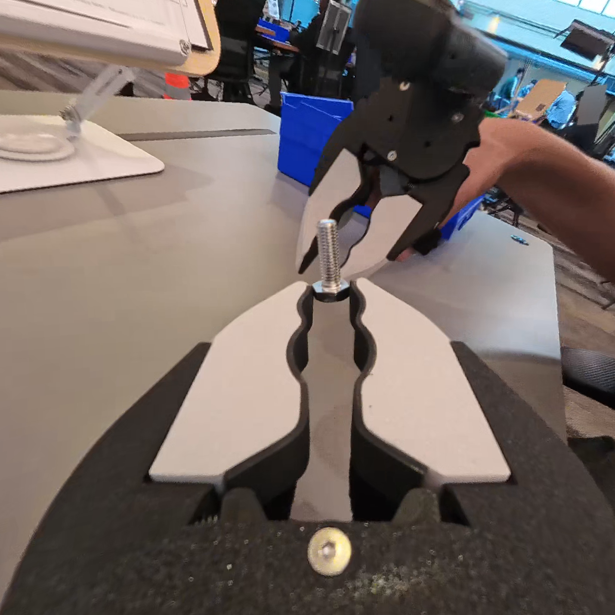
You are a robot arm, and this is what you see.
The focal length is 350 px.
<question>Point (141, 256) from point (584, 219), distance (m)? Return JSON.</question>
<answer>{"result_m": 0.375}</answer>
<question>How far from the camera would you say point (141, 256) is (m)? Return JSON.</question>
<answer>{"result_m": 0.294}</answer>
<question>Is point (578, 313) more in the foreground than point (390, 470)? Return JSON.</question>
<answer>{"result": false}</answer>
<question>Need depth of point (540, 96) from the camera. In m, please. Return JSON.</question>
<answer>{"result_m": 2.100}</answer>
